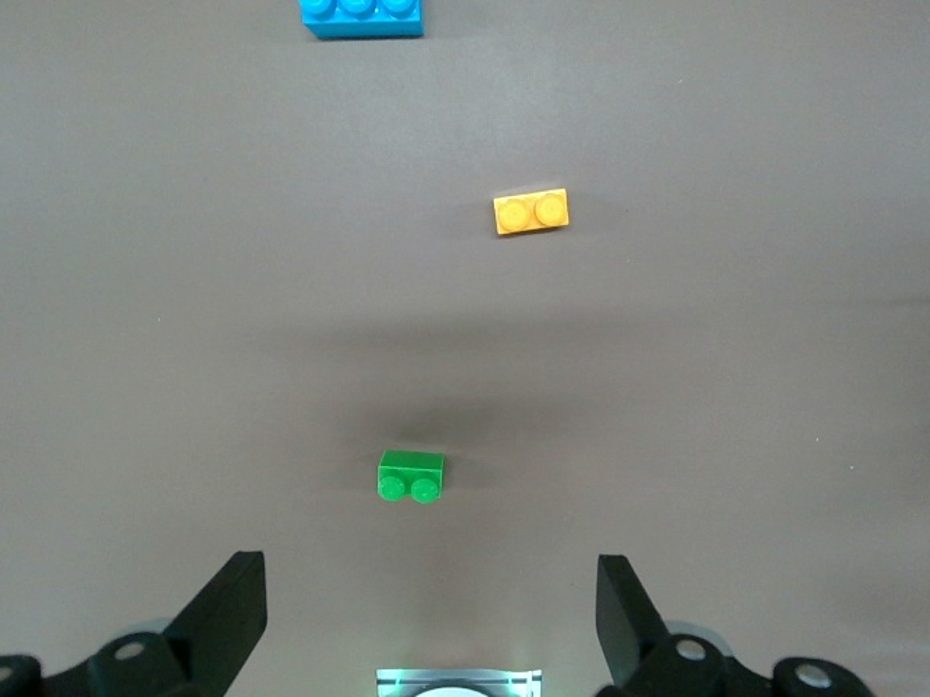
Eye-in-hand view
Relative to my fingertips, how far to the side is the block at pixel x=541, y=209?

Right 0.071 m.

Compute the distance along the gripper's forward axis from the finger tips to the block at pixel x=541, y=209.

0.331 m.

In the wrist camera's image, what's the vertical gap between the block at pixel x=541, y=209 and the gripper's pointing direction?

Up 0.157 m.

